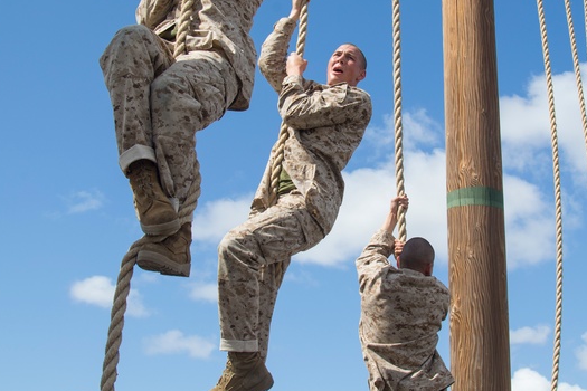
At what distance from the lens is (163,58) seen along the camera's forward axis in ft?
8.60

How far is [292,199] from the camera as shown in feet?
9.58

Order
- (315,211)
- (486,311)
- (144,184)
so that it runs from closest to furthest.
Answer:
(144,184) → (315,211) → (486,311)

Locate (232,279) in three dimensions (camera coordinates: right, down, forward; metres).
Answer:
(-0.20, 0.28, 2.68)

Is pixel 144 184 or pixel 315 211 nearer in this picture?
pixel 144 184

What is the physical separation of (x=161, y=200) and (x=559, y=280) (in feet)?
8.88

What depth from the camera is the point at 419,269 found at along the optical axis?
315 centimetres

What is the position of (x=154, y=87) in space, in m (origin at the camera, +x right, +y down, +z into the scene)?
(-0.43, -0.34, 2.52)

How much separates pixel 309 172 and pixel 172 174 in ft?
2.19

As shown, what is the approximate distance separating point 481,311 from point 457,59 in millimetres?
1302

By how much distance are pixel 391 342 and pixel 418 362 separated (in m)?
0.13

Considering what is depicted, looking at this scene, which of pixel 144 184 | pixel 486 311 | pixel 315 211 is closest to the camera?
pixel 144 184

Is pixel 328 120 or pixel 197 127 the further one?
pixel 328 120

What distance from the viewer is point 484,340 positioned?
3.57m

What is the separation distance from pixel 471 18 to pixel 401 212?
1.39m

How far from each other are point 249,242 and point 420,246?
31.3 inches

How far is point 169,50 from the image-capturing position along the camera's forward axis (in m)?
2.74

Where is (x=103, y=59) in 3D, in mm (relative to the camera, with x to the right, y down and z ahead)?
(-604, -433, 2583)

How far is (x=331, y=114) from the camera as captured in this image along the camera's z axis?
3067 millimetres

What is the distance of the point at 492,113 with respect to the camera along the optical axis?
3958 millimetres

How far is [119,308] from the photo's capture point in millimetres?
2238

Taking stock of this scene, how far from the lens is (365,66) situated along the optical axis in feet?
10.9
